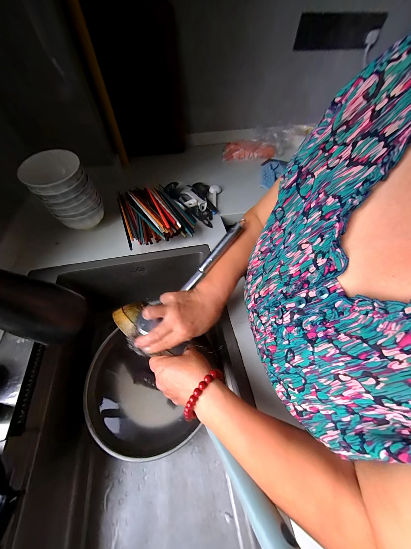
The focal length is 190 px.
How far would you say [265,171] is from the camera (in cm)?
69.3

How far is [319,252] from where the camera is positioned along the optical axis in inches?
7.49

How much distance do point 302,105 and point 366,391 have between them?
1.412 meters

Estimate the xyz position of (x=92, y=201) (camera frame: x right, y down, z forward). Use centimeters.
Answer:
(-29.7, -19.1, 50.1)

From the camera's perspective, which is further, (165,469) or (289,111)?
(289,111)

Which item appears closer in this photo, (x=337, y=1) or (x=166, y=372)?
(x=166, y=372)

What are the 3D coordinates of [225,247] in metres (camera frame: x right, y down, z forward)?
(0.034, -0.048, 0.336)

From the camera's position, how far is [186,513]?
1.245ft

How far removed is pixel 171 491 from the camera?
15.71 inches

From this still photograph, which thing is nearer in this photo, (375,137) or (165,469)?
(375,137)

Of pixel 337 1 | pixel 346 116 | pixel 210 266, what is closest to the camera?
pixel 346 116

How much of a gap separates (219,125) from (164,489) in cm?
195.1

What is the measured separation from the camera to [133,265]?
502 mm

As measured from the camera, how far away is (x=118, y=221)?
1.946 ft

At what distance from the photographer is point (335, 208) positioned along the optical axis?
17.8 cm

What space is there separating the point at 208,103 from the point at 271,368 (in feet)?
5.244

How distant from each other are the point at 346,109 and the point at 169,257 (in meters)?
0.416

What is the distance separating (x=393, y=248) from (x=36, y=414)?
0.558 m

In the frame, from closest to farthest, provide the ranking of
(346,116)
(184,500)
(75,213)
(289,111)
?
(346,116), (184,500), (75,213), (289,111)

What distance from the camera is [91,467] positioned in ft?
1.356

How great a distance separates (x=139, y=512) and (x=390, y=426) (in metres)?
0.506

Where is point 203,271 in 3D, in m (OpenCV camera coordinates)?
(-0.004, -0.005, 0.337)

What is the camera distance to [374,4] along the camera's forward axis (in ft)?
2.171
